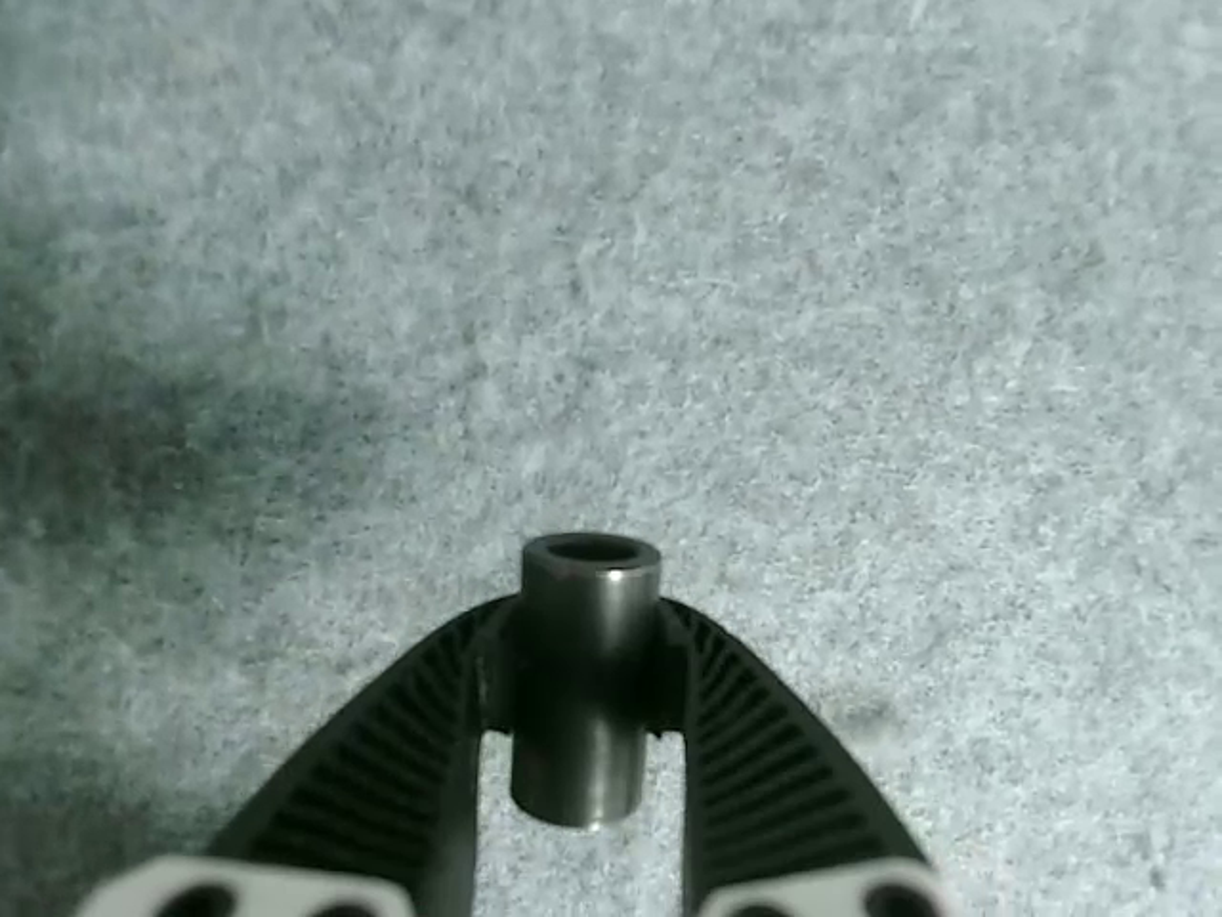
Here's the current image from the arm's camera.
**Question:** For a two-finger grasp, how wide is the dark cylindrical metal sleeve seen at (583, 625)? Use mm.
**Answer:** 17 millimetres.

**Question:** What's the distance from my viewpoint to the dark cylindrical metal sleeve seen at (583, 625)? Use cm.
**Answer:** 11.4 centimetres.

